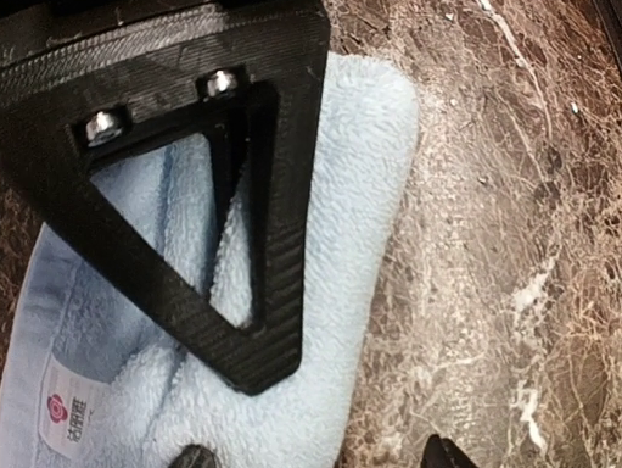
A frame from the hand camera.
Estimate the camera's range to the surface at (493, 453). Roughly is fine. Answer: About 0.13 m.
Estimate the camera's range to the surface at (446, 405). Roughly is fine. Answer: About 0.13 m.
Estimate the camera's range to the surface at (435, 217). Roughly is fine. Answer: About 0.15 m.
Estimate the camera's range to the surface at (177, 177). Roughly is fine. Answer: About 0.10 m.
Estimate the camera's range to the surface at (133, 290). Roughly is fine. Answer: About 0.07 m.
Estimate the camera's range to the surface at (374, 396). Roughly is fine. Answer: About 0.13 m.
